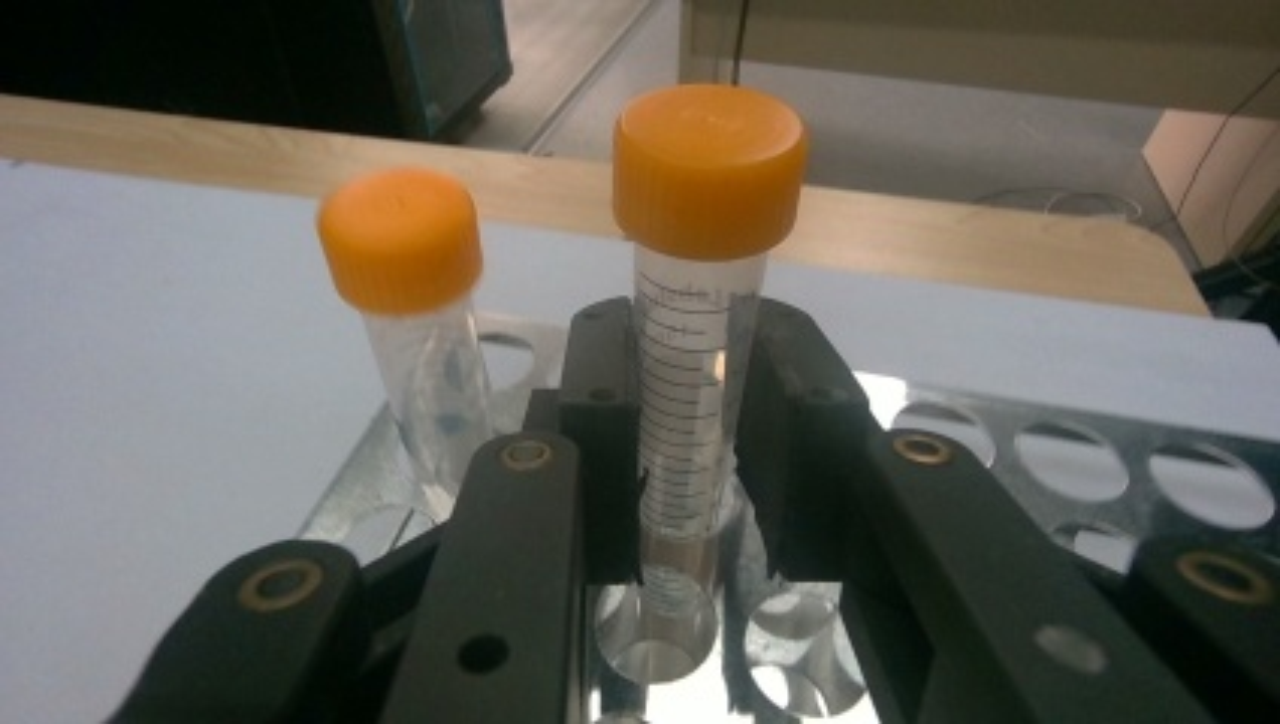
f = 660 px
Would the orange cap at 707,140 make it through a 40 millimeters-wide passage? Yes.
